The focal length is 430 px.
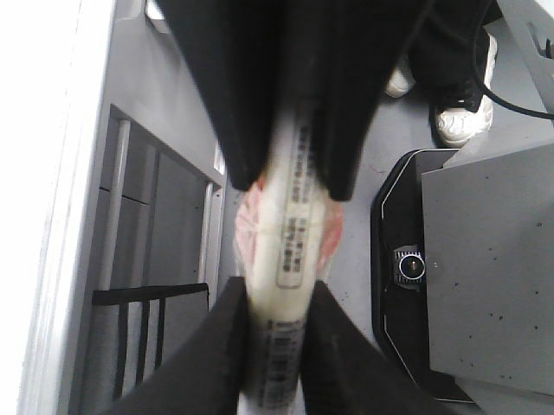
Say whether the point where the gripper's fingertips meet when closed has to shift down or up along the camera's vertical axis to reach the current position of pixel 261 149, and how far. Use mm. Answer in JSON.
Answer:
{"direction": "up", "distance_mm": 41}

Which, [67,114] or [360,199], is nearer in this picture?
[67,114]

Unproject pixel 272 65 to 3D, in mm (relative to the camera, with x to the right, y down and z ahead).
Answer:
(-1, -25, 84)

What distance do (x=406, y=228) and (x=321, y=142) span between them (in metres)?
0.840

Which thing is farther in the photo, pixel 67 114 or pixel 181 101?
pixel 181 101

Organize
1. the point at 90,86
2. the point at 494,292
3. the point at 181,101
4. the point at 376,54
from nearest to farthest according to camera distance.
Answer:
1. the point at 376,54
2. the point at 90,86
3. the point at 181,101
4. the point at 494,292

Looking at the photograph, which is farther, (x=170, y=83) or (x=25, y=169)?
(x=170, y=83)

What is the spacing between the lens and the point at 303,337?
0.099 m

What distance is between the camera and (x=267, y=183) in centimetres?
9.0

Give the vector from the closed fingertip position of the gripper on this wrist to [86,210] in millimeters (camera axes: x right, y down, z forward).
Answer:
(-109, -21, 128)

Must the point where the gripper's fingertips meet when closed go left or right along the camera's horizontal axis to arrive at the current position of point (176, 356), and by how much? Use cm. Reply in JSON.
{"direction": "left", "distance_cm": 1.8}

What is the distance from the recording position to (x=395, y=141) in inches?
41.53

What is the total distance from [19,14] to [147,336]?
0.297m

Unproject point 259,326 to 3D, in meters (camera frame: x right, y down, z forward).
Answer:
(-0.004, 0.031, 0.097)

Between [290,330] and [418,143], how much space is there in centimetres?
101.8

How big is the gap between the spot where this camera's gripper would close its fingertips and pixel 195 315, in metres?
0.466

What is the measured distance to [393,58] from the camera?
0.063 metres

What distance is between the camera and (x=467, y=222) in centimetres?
66.7

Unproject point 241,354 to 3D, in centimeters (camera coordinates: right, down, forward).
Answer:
(-0.7, 3.4, 8.9)

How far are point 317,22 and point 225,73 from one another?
2.1cm

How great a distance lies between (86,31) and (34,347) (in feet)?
0.589

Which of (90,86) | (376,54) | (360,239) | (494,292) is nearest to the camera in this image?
(376,54)

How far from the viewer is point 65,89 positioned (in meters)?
0.247

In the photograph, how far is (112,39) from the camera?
10.40 inches

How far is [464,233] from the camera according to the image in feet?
2.213

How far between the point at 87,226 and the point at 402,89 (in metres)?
0.898

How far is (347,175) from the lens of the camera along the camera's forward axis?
8.4 cm
